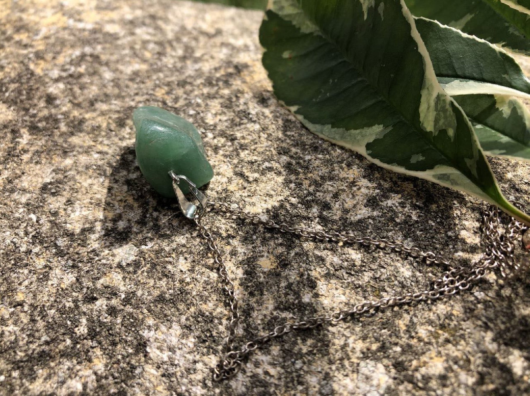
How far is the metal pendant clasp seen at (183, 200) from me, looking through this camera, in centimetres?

~15 centimetres.

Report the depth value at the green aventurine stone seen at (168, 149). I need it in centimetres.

~14 centimetres.

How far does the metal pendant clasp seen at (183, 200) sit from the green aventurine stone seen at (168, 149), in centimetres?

~1 centimetre.

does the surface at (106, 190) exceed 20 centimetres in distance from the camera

No.

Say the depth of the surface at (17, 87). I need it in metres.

~0.17 metres.

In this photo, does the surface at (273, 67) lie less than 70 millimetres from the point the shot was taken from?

No.

